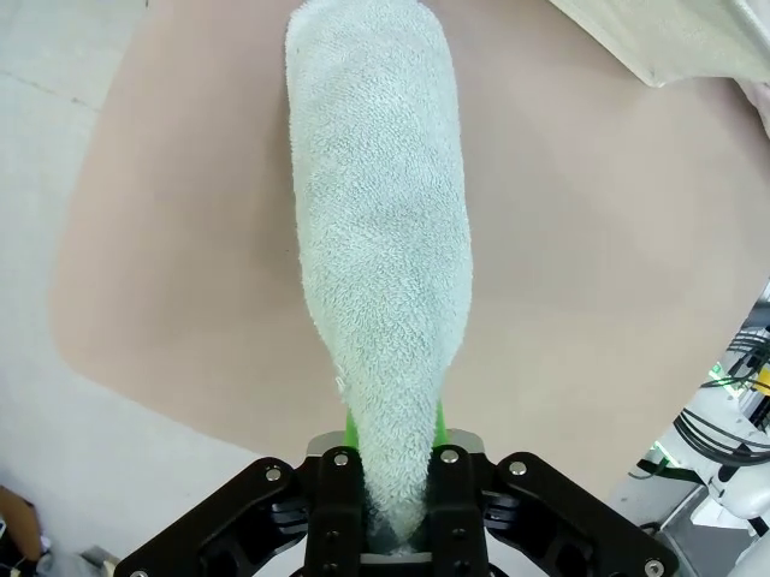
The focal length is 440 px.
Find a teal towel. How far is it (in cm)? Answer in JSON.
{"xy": [383, 233], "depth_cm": 14.5}
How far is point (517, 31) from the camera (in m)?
0.230
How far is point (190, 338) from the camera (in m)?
0.289
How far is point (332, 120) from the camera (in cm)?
16.4
